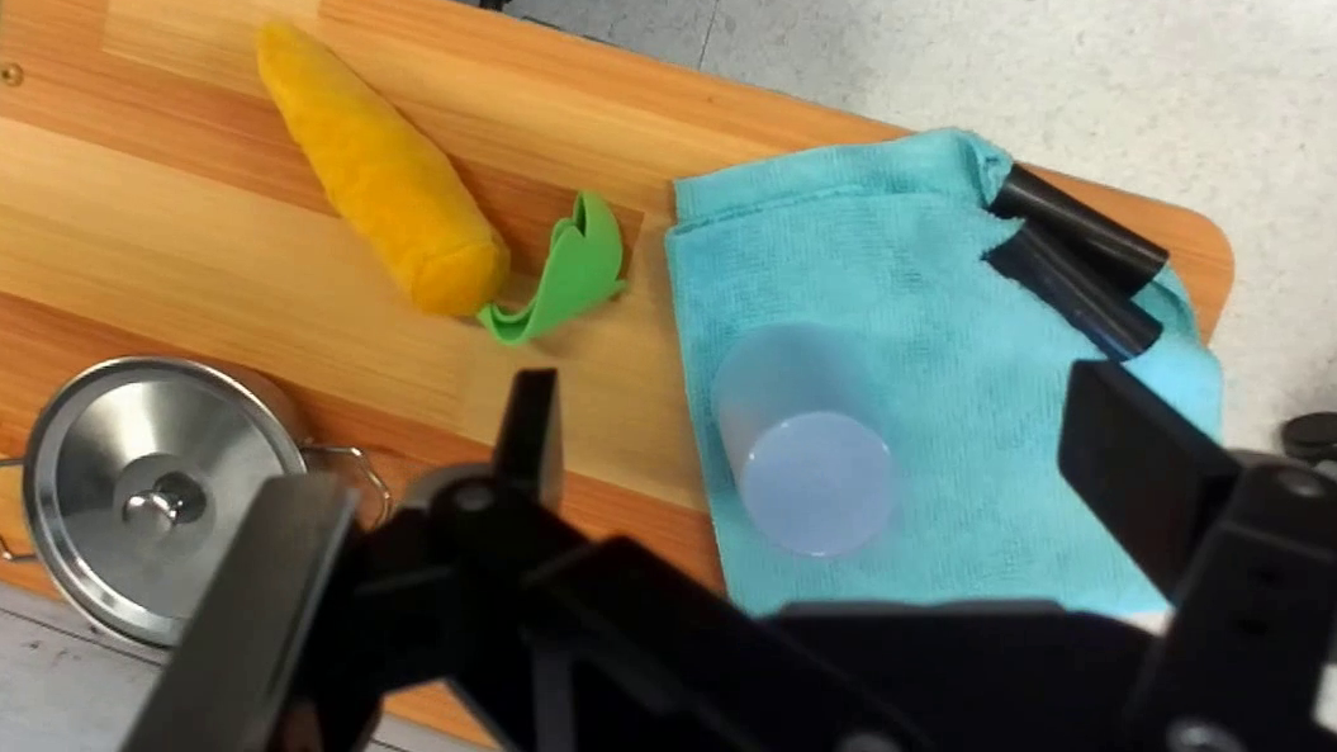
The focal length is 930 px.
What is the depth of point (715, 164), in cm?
29.2
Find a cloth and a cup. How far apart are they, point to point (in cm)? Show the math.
Cloth: pixel (837, 236), depth ≈ 28.2 cm
Cup: pixel (791, 388), depth ≈ 24.3 cm
Offset in the image plane ≈ 4.7 cm
Depth offset = 28.2 − 24.3 = 3.9 cm
Total distance = √(offset in the image plane² + depth offset²) = √(4.7² + 3.9²) = 6.1 cm
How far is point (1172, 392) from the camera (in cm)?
26.1
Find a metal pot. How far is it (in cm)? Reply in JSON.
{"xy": [160, 439], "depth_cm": 29.4}
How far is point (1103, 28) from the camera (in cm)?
80.6
